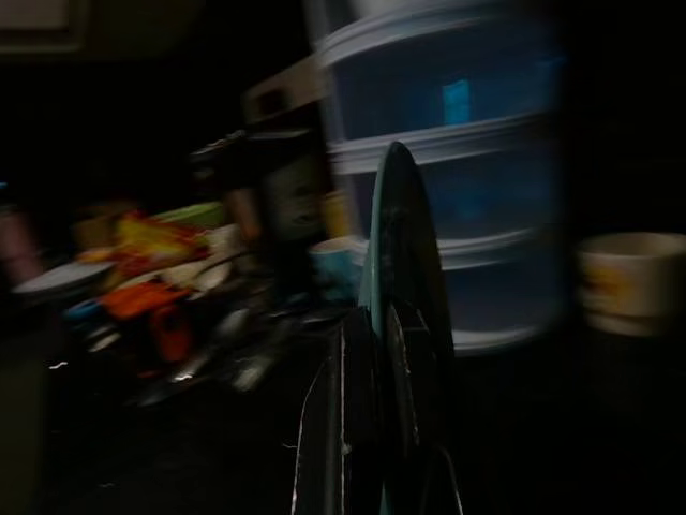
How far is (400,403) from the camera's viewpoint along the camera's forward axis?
0.074 metres

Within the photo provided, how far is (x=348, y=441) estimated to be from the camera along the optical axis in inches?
2.70

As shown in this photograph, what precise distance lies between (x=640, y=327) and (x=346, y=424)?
0.480 m

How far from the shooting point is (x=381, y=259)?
4.66 inches

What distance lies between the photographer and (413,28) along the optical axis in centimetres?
40.2

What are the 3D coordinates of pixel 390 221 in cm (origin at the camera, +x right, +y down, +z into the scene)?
(1.5, -1.0, 13.6)

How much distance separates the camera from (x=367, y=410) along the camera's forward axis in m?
0.072

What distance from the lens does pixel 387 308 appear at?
9.9 cm

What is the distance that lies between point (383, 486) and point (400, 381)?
1.7cm

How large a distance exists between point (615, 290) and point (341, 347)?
1.503 feet

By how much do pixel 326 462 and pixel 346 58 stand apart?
44.8 centimetres

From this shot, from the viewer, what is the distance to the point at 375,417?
72 mm

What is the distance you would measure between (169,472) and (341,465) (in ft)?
1.296

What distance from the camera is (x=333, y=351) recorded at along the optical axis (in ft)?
0.287

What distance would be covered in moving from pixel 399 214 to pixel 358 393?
3.15 inches

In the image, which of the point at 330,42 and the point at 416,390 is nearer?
the point at 416,390

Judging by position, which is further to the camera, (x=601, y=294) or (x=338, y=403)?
(x=601, y=294)

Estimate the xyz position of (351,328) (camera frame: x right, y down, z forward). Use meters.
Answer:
(0.002, 0.016, 0.093)

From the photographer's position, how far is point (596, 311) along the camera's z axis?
474mm

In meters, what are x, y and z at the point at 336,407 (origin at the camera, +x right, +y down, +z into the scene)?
(-0.001, 0.026, 0.074)

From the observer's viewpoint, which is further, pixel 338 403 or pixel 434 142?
pixel 434 142
